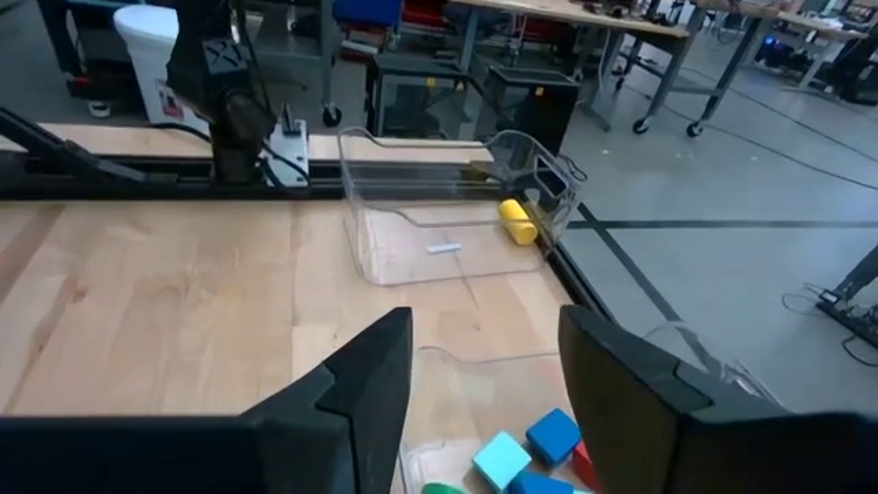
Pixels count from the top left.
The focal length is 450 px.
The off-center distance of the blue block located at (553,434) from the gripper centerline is 7.4 centimetres to the right.
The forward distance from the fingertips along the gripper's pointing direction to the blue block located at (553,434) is 17.4 centimetres.
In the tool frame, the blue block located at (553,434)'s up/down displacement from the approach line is 19.5 centimetres down.
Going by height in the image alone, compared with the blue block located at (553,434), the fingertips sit higher.
